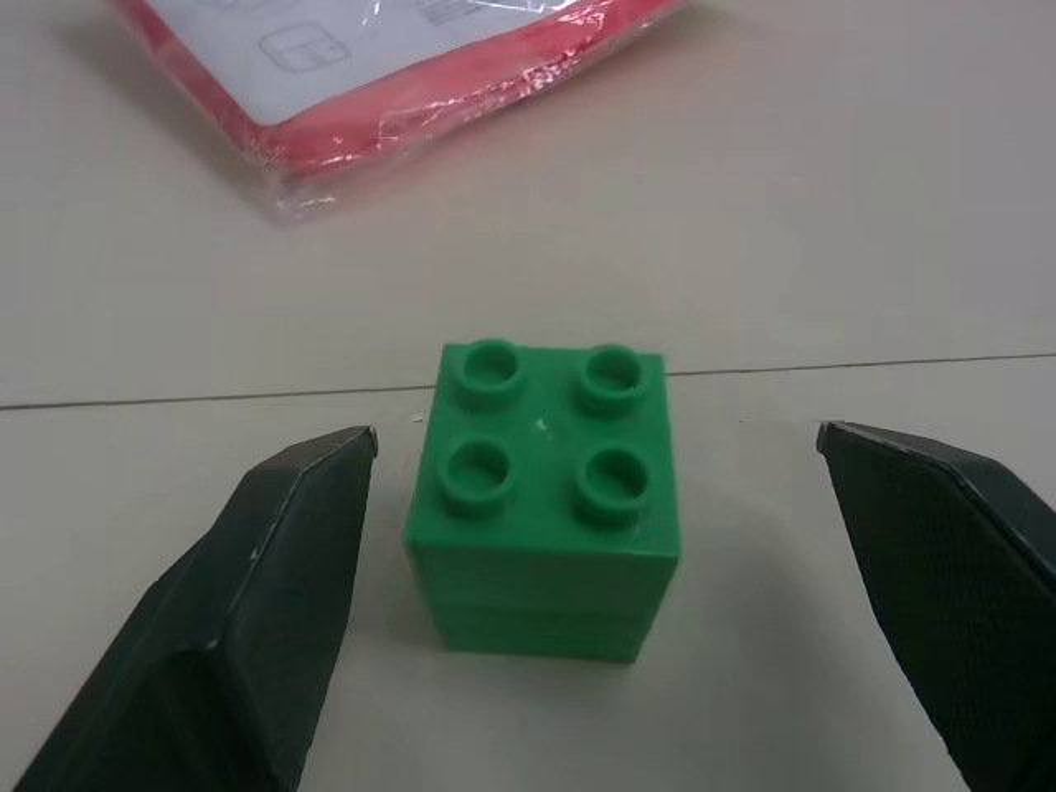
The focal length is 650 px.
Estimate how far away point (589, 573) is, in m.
0.079
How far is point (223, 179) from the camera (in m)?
0.166
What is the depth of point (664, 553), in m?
0.075
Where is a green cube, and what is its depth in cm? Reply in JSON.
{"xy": [550, 497], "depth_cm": 7.9}
